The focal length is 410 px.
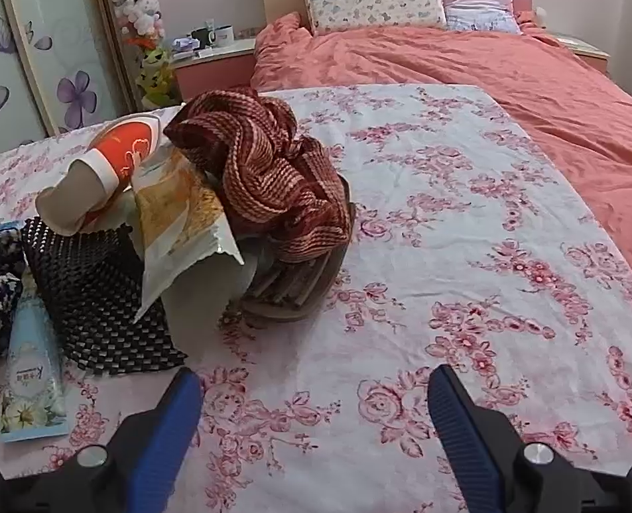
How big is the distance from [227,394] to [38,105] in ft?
5.622

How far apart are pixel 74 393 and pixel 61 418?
15 millimetres

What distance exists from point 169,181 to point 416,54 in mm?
1495

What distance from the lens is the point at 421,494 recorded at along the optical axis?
0.120 m

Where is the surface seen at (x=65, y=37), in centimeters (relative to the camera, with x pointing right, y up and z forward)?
(-114.8, 103.0, 142.6)

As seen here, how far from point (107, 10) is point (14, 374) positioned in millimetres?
2350

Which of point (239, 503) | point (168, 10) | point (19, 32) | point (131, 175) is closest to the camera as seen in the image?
point (239, 503)

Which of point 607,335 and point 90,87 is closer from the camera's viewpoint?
point 607,335

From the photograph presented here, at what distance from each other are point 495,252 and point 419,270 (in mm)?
46

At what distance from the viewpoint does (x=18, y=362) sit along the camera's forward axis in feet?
0.501

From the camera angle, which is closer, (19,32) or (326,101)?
(326,101)

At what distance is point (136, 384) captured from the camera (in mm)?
161

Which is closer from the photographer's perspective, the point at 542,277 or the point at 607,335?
the point at 607,335

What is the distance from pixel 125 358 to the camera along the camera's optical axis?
0.169m

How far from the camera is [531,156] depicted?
280 mm

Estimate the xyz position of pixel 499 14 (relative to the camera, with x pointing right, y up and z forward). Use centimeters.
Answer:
(94.0, 125.8, 168.1)

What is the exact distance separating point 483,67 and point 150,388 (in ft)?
4.986

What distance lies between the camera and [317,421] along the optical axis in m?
0.145

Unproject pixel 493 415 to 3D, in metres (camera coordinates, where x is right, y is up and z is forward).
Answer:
(0.043, -0.038, 0.086)

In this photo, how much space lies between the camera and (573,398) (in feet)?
0.450

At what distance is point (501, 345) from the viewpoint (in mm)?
161

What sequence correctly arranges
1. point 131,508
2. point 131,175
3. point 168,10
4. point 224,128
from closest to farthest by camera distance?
point 131,508, point 224,128, point 131,175, point 168,10

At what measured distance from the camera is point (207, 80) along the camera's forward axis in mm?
1797
